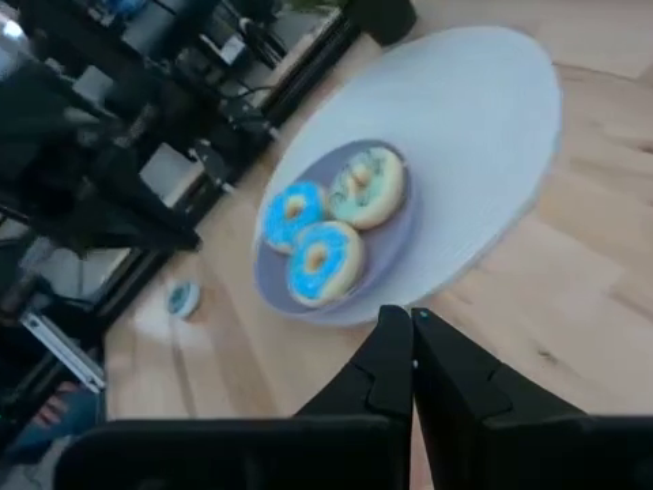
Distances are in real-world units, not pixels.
### Any idea how far pixel (302,63) is from pixel (199,414)? Roughly is fine.
Around 0.52 metres

### How much distance lies between pixel (527,123) and pixel (331,324), point to point? Roughly is fine.
Around 0.24 metres

### How far off is pixel (527,123) from whoever took this picture? Roughly is fine.
Around 0.36 metres

